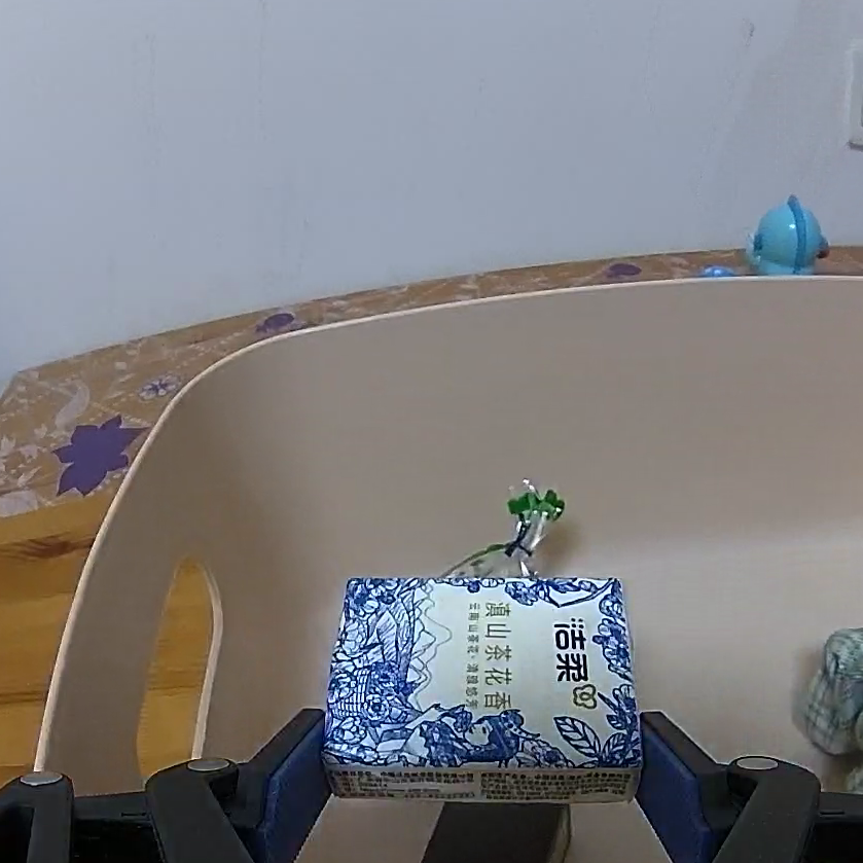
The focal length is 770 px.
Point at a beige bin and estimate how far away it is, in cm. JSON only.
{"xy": [786, 462], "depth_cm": 28.1}
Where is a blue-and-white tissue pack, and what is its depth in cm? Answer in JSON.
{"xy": [461, 685], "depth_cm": 14.6}
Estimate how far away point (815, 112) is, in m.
0.479
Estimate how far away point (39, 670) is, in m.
0.295
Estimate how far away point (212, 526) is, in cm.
22.5
